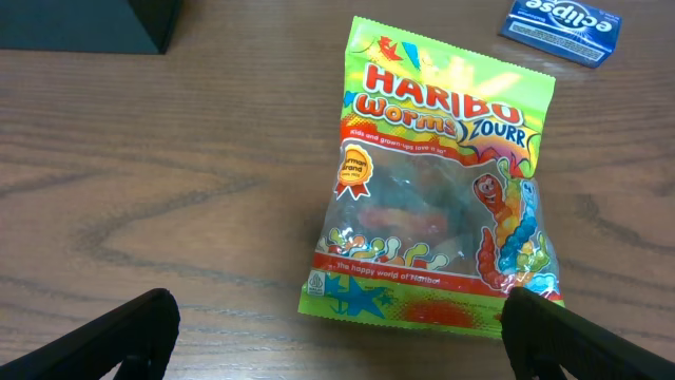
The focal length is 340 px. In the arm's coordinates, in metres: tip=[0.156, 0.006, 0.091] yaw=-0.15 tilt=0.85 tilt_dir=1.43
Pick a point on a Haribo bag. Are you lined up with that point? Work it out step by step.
Haribo bag: pixel (432, 181)
Going straight down, the gripper lands at: (335, 327)
Offset right in the image: about 0.053 m
Offset up in the image: about 0.076 m
Image right, in the arm's axes = (cos(yaw), sin(yaw)) = (cos(-0.15), sin(-0.15)) = (0.989, -0.149)
Image up, in the arm's axes = (-sin(yaw), cos(yaw)) = (0.149, 0.989)
Move = offset right * image right + offset up * image up = 0.053 * (0.989, -0.149) + 0.076 * (0.149, 0.989) = (0.064, 0.067) m
New position = tip + move = (0.156, 0.006) + (0.064, 0.067) = (0.220, 0.073) m
Distance to move = sqrt(0.064^2 + 0.067^2) = 0.093 m
Lined up (within 0.02 m)? 0.093 >= 0.02, so no
